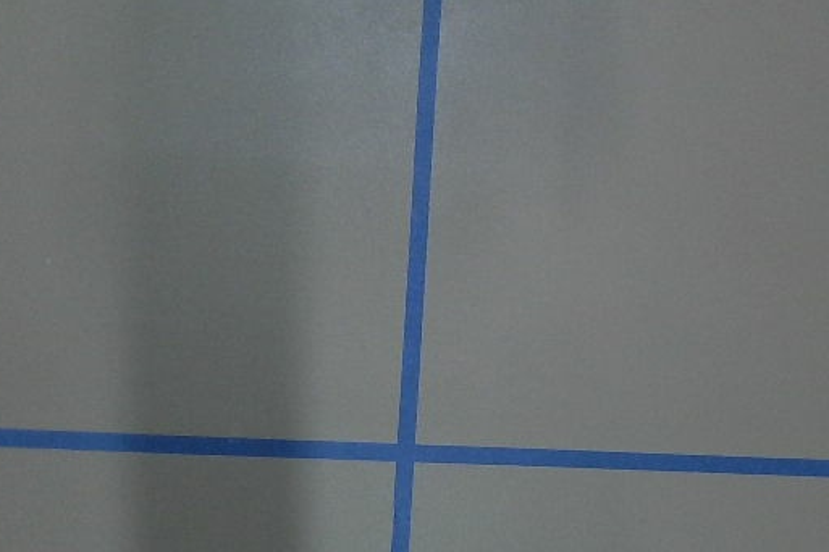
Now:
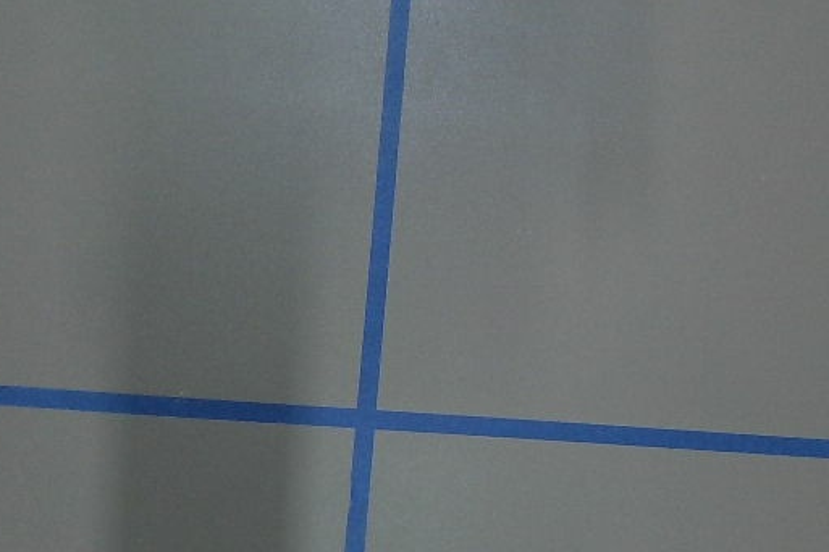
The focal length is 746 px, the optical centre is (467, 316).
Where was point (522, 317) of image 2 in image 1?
[548, 354]
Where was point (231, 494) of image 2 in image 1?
[284, 525]
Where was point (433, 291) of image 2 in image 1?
[465, 332]
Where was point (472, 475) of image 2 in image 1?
[505, 501]
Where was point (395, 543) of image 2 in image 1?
out of view
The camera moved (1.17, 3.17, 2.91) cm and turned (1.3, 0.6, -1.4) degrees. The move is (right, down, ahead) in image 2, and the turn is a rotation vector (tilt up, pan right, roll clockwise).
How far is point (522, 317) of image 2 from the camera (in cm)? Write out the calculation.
In image 1: (548, 354)
Lens distortion: small
Without the rotation = (548, 354) rotated by (-1.3, -0.6, 1.4) degrees = (539, 373)
Disparity in y = 373 - 317 = 56 px
Pixels from centre = 373 - 316 = 57 px
Depth = (focal length * move down - pixels from centre * move ahead) / disparity = (746 * 3.17 - 57 * 2.91) / 56 = (2364.82 - 165.87) / 56 = 2198.95 / 56 = 39.3 cm
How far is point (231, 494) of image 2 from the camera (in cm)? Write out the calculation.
In image 1: (284, 525)
Lens distortion: small
Without the rotation = (284, 525) rotated by (-1.3, -0.6, 1.4) degrees = (269, 539)
Disparity in y = 539 - 494 = 45 px
Pixels from centre = 539 - 316 = 223 px
Depth = (focal length * move down - pixels from centre * move ahead) / disparity = (746 * 3.17 - 223 * 2.91) / 45 = (2364.82 - 648.93) / 45 = 1715.89 / 45 = 38.1 cm
